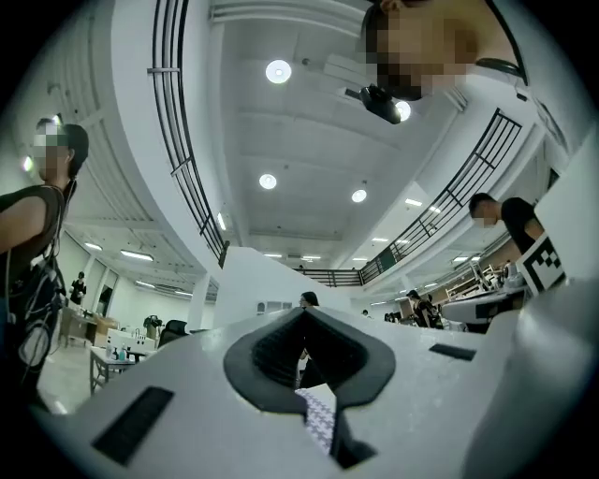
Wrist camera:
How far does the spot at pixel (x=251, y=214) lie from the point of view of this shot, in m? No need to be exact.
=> About 6.41 m
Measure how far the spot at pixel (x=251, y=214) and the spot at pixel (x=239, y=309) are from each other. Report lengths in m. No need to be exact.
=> About 4.30 m
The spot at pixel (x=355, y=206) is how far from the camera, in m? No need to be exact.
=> About 6.37 m
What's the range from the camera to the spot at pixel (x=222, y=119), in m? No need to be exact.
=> About 2.66 m
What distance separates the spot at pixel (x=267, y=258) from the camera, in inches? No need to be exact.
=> About 176 in
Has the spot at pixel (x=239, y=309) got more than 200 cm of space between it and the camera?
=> Yes
